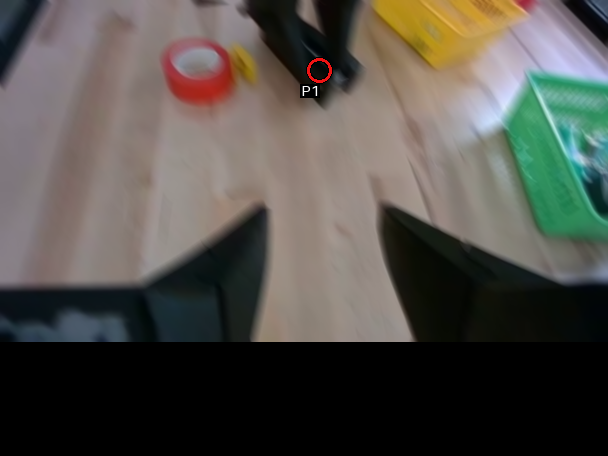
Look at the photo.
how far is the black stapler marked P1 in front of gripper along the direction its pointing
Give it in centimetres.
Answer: Close to 21.6 cm.
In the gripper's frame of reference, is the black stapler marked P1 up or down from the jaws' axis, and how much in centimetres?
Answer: 4.1 cm up.
